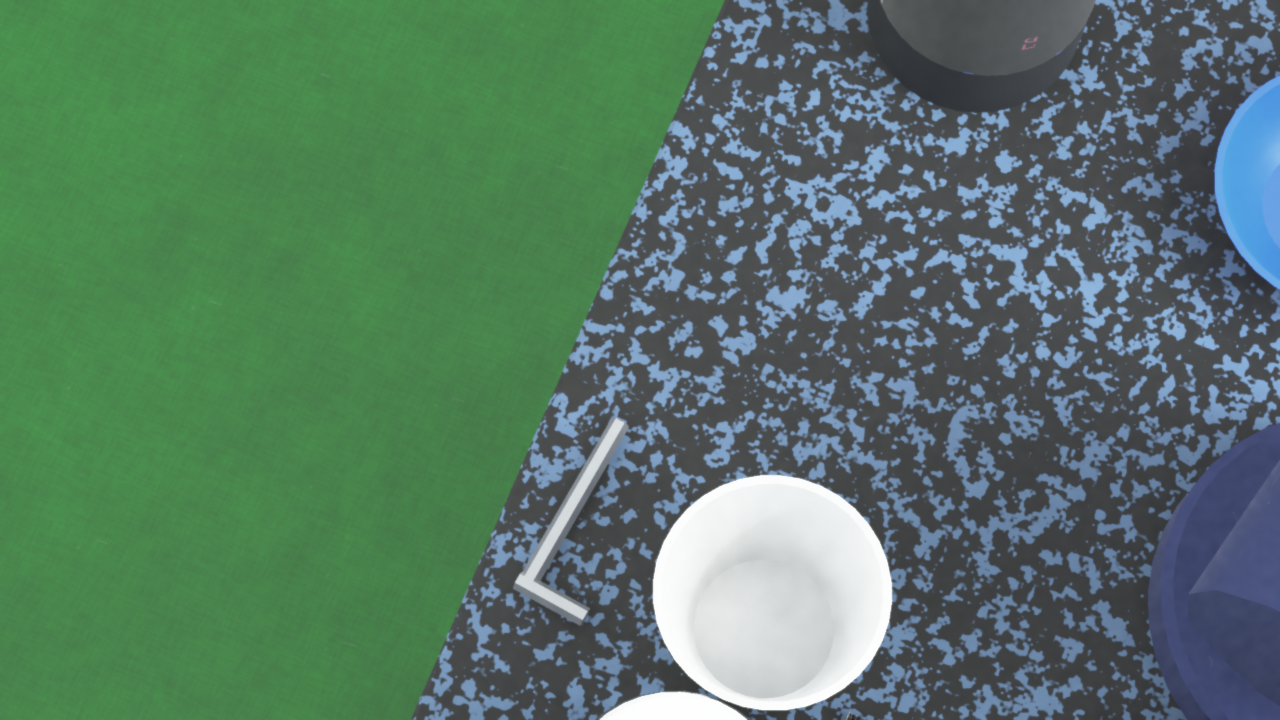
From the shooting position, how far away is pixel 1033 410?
3.542ft

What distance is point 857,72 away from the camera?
111.9 centimetres

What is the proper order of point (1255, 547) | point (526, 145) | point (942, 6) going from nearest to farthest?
1. point (1255, 547)
2. point (942, 6)
3. point (526, 145)

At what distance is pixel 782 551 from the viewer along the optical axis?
1049 mm

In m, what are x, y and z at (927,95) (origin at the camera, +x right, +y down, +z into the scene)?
(0.116, -0.106, 1.110)

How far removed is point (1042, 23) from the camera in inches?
40.61

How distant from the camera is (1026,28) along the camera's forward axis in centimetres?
103.2

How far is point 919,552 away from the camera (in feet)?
3.491

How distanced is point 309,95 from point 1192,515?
2.971 feet

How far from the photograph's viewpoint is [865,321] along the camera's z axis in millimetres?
1090

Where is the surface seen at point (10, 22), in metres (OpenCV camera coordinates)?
(-0.414, -0.222, 1.814)

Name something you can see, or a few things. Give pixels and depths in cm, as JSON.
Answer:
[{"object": "hex key", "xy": [564, 524], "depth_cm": 106.0}]

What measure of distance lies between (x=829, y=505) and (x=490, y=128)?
83.9 cm

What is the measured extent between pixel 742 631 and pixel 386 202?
2.567ft

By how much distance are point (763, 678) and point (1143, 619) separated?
0.148 m

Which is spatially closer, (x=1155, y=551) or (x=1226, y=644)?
(x=1226, y=644)

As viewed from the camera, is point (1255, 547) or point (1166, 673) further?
point (1166, 673)

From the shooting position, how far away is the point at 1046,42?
3.460ft
